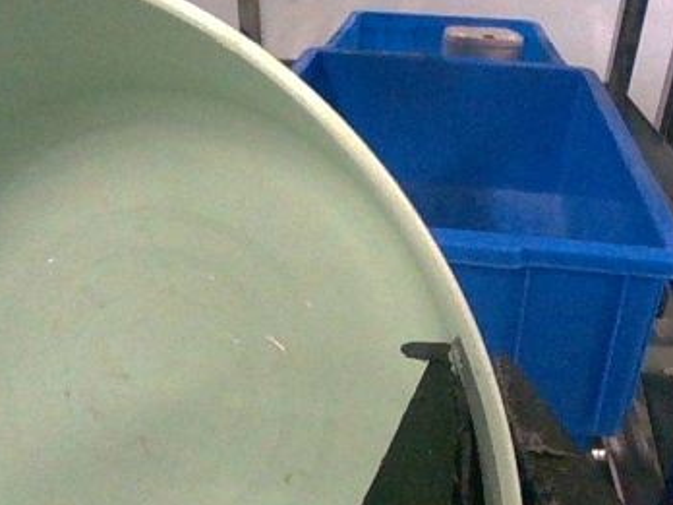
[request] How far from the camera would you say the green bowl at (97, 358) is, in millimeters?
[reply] approximately 128 millimeters
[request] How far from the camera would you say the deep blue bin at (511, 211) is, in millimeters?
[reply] approximately 937 millimeters
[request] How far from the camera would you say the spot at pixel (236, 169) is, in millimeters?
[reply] approximately 109 millimeters
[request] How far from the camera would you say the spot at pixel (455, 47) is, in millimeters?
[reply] approximately 1210 millimeters
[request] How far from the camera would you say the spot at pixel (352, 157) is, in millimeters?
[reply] approximately 79 millimeters
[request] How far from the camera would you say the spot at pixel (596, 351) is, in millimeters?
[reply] approximately 555 millimeters
